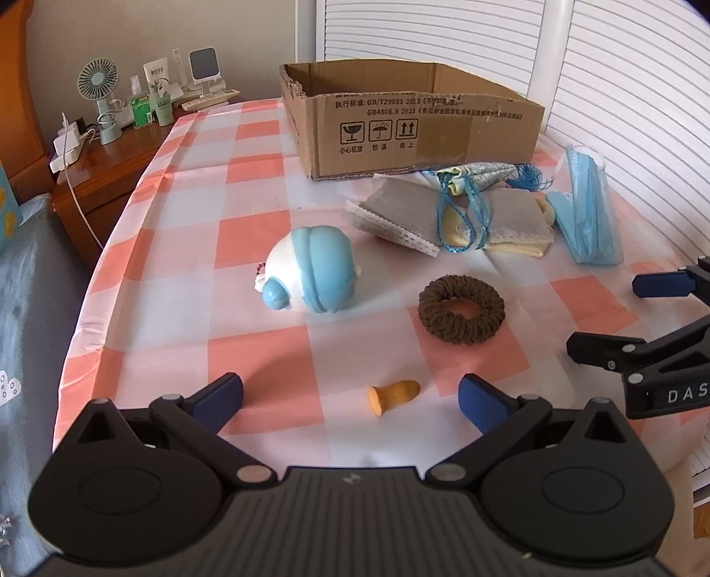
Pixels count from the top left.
Which is farther away in this picture, the wooden nightstand @ column 116, row 164 or the open cardboard box @ column 413, row 129?
The wooden nightstand
How far into the scene is the brown scrunchie @ column 462, row 309, counting from the camera (cm)? Roughly is fine.
Around 18 centimeters
The small orange earplug @ column 393, row 395 is how far from the camera (cm)? Roughly is fine.
Around 14 centimeters
Depth reading at the blue face mask @ column 588, row 209 (cm)? Roughly is fine.
Around 20 centimeters
need distance the spot at pixel column 467, row 227 to the small orange earplug @ column 393, row 395
Report lengths in cm. Roughly is fine.
Around 13 centimeters
Check which of the spot at pixel column 115, row 380 and the spot at pixel column 217, row 143 is farther from the camera.
The spot at pixel column 217, row 143
